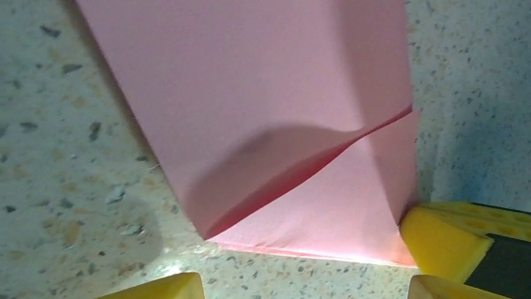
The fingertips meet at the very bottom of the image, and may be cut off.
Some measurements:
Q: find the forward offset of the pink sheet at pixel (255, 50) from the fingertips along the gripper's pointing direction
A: 3.8 centimeters
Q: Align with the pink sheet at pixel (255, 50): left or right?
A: left
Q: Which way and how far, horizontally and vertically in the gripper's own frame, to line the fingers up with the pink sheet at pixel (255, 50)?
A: 1.4 centimeters left and 5.4 centimeters up
